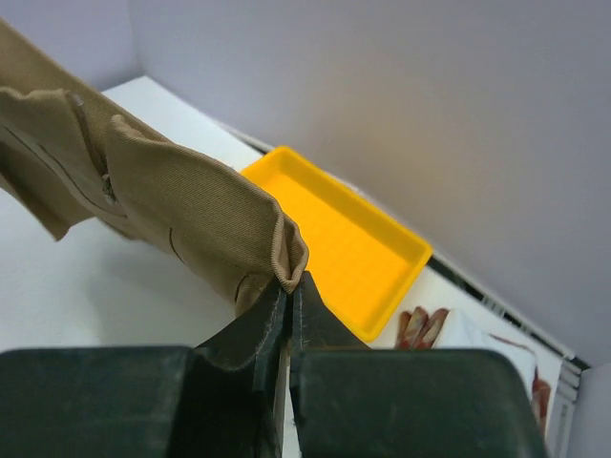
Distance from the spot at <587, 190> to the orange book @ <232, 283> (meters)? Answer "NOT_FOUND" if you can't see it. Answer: NOT_FOUND
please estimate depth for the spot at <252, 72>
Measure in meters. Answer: approx. 0.776 m
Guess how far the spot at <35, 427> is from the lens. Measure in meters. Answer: approx. 0.030 m
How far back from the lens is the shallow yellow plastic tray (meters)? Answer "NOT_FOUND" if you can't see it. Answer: approx. 0.738 m
